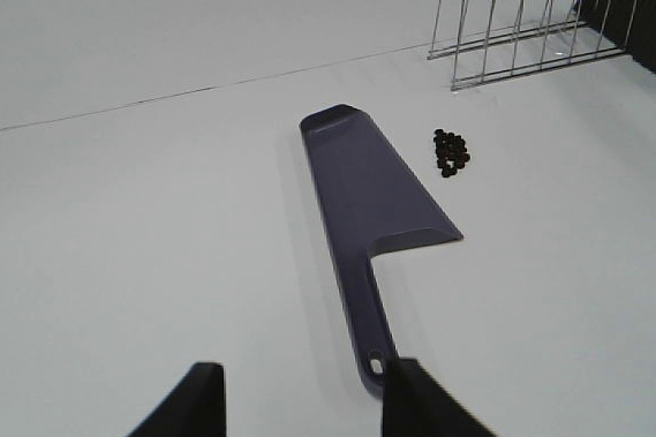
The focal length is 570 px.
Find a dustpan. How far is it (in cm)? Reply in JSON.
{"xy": [371, 208], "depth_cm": 52.5}
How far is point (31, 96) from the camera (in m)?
0.723
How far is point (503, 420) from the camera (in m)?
0.374
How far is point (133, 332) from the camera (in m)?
0.452
